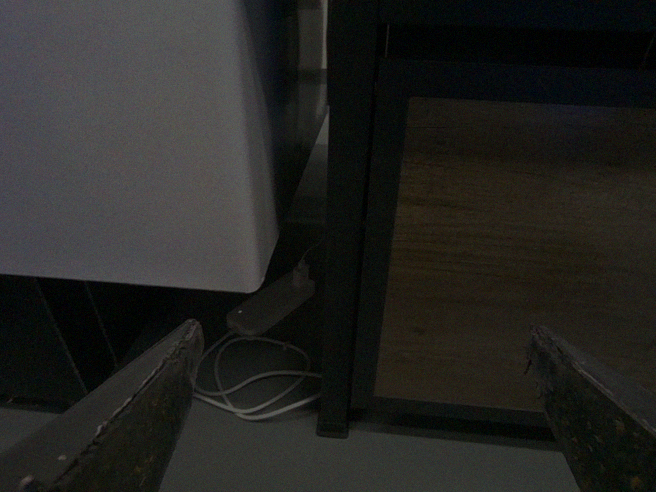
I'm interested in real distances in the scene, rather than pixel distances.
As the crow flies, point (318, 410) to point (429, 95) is 54.9 cm.
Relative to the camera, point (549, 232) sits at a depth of 39.6 cm.
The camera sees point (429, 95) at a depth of 33.7 cm.
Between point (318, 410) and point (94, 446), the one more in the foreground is point (94, 446).
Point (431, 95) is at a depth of 33.7 cm.
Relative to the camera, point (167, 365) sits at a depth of 8.1 cm.
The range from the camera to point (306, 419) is 68.6 cm.
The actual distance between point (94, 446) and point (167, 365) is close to 2.1 cm.
